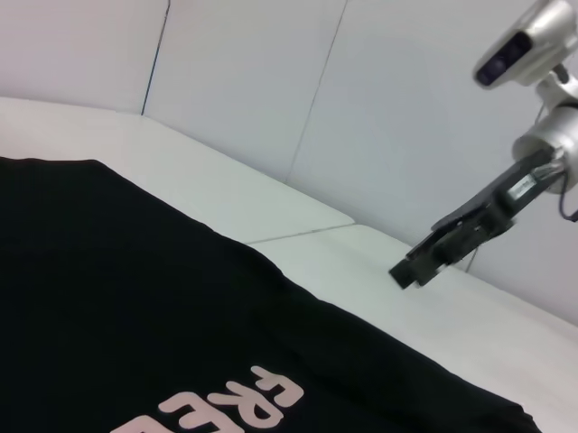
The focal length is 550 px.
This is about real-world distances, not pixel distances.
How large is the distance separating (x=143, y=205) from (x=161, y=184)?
4.46 inches

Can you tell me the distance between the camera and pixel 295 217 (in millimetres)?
864

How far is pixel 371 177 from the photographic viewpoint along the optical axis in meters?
0.986

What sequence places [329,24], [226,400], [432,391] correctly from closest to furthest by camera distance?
[226,400]
[432,391]
[329,24]

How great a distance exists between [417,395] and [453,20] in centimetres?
66.5

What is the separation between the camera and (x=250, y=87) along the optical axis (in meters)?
1.088

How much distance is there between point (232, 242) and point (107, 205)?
0.154 meters

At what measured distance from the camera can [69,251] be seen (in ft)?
1.689

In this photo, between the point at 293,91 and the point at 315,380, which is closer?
the point at 315,380

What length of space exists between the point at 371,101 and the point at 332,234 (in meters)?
0.273

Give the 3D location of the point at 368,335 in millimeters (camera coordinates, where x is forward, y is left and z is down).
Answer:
(538, -83, 113)

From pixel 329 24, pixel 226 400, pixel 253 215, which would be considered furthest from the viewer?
pixel 329 24

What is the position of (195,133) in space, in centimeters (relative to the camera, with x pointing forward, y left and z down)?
(115.7, 18.2, -18.1)

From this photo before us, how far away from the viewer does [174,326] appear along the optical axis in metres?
0.451

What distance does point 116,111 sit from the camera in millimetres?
1144

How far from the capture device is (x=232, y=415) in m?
0.368

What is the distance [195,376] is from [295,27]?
2.615 ft

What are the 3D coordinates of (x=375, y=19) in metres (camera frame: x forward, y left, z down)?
(0.962, -0.161, -0.349)

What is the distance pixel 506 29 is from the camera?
86.3 centimetres

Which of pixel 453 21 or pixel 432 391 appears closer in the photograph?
pixel 432 391

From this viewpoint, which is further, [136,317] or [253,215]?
[253,215]

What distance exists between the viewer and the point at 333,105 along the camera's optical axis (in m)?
1.011

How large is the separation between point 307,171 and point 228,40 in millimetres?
313
